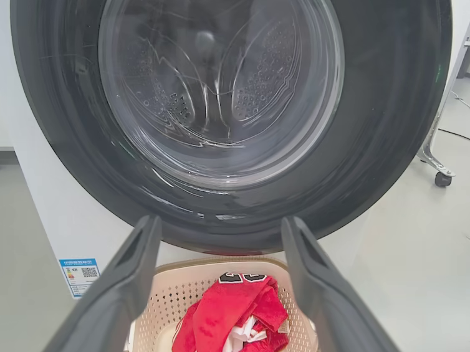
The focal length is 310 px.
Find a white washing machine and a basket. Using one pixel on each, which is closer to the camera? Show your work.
White washing machine: pixel (219, 83), depth ≈ 45.0 cm
Basket: pixel (184, 279), depth ≈ 54.7 cm
Compare the depths: 45.0 < 54.7
Closer: white washing machine
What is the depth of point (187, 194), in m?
0.46
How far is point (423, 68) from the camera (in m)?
0.29
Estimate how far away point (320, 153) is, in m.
0.41
